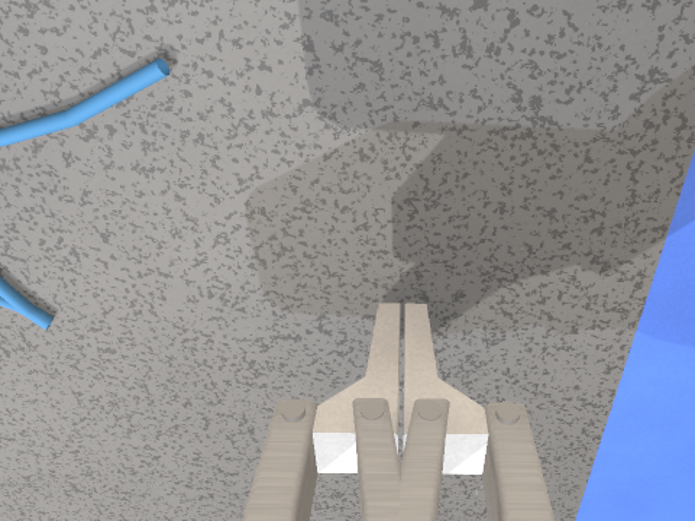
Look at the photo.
[request] Is it point (201, 455) or point (34, 452) that's closer to the gripper fingers?
[reply] Point (201, 455)
